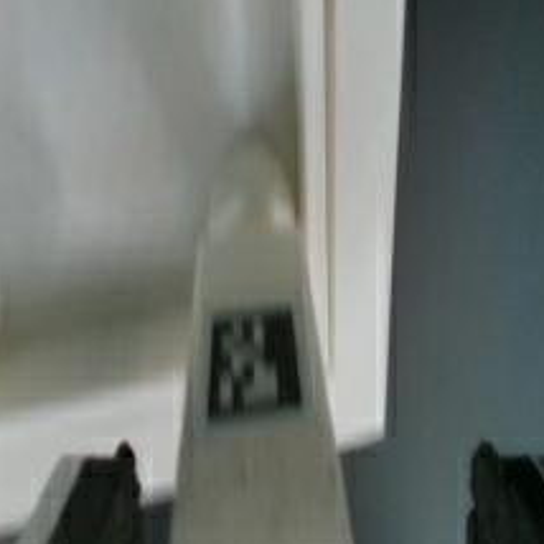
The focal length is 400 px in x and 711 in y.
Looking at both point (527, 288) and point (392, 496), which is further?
point (392, 496)

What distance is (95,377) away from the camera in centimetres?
16.0

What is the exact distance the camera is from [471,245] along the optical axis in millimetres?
177

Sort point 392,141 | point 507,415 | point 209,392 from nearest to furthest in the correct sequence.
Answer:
point 209,392
point 392,141
point 507,415

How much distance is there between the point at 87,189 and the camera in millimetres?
153

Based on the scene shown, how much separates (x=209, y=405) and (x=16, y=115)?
10.6cm

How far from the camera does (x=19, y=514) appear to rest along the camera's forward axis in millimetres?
157

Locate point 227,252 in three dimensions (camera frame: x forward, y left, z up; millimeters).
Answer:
(117, 13, 3)

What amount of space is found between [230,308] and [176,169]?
0.062 m

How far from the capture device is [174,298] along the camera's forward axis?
0.551ft

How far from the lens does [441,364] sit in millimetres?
192

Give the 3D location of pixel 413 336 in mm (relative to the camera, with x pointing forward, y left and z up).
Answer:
(187, -66, -17)

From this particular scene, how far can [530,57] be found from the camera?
0.512 feet

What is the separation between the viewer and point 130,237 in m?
0.160

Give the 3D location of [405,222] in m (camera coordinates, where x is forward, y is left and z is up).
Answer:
(0.170, -0.057, 0.012)

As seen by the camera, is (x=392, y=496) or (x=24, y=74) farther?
(x=392, y=496)

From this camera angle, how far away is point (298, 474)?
0.254 feet

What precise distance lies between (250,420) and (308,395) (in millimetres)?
13

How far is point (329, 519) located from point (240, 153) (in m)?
0.099

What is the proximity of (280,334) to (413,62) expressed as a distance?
92 mm

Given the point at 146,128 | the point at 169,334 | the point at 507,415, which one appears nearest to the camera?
the point at 146,128

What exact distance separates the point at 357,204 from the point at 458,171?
0.198 ft

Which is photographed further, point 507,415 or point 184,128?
point 507,415
